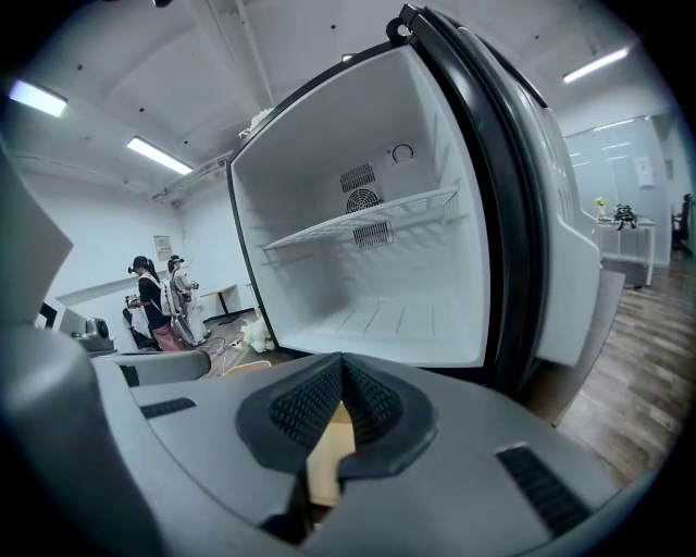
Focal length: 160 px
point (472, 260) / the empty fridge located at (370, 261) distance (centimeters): 27.1
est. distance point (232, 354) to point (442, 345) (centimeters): 259.7
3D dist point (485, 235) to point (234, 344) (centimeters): 296.0
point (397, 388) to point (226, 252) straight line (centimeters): 433.7
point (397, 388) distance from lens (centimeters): 6.1
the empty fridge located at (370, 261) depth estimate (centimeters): 42.4
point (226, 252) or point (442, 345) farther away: point (226, 252)
